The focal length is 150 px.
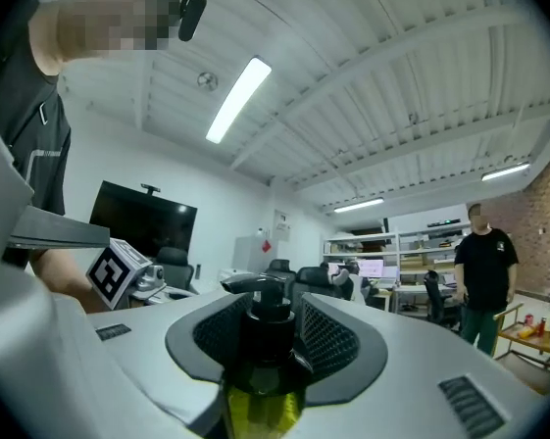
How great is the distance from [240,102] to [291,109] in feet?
2.682

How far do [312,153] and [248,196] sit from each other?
1.894 m

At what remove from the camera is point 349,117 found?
6.895ft

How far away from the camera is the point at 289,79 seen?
160.4 cm

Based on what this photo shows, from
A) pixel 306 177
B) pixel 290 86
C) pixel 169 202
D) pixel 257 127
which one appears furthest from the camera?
pixel 306 177

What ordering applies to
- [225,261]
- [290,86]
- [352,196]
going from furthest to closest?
[352,196] → [225,261] → [290,86]

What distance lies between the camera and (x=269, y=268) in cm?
270.8

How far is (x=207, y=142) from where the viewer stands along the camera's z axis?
2952mm

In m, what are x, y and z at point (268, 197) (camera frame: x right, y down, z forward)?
(-0.199, -0.634, 4.240)

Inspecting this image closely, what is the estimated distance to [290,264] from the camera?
427.6cm

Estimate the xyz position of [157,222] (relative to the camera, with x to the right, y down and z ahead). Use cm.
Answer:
(-172.6, 6.3, 185.2)

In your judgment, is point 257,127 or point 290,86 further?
point 257,127

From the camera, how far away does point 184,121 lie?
2.323 metres

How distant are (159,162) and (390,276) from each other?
6161mm

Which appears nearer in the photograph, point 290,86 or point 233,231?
point 290,86

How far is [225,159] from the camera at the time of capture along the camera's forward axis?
3451 mm

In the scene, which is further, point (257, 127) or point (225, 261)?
point (225, 261)

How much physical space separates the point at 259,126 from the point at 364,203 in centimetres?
376.4

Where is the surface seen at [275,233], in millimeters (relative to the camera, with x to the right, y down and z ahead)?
(-2, 380, 3949)

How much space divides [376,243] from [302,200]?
417.2cm

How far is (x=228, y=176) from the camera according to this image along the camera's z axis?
3.452 m

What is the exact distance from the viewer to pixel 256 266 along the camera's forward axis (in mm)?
2714

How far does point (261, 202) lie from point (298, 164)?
4.665ft
